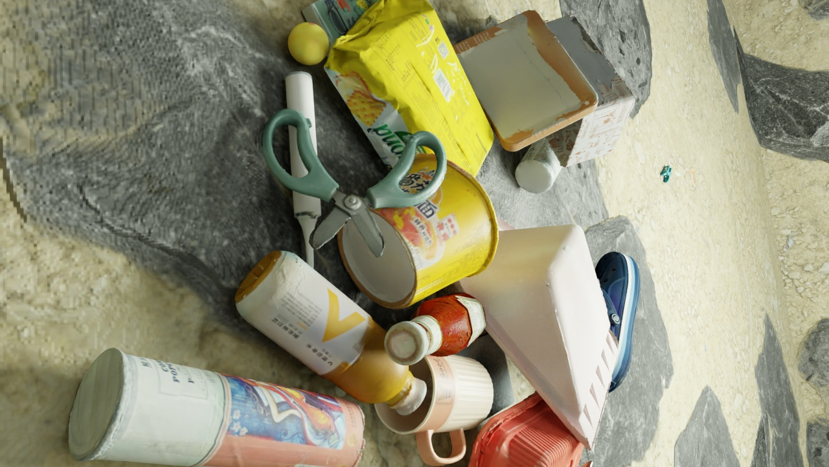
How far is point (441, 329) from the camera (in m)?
0.53
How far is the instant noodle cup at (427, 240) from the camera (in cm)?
59.7
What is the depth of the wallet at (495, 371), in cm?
73.0
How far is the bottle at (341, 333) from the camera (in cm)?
52.1
